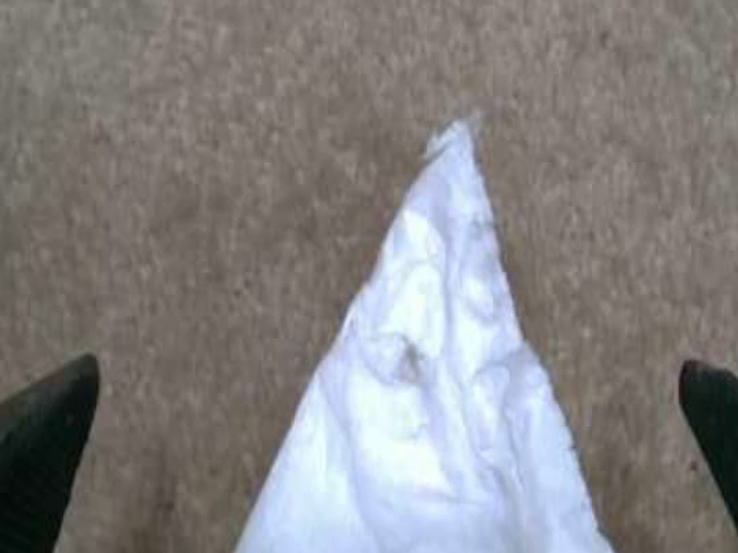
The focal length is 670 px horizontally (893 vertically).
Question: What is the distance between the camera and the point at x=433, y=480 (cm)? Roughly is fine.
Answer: Depth: 12 centimeters.

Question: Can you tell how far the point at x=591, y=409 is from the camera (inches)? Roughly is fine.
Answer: The depth is 6 inches.

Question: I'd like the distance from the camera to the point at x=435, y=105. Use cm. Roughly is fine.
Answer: Depth: 17 centimeters.

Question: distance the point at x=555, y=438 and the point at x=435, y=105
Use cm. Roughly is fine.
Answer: 7 centimeters

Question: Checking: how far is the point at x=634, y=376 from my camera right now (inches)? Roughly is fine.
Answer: It's roughly 6 inches from the lens.

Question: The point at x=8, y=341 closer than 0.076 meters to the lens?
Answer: no

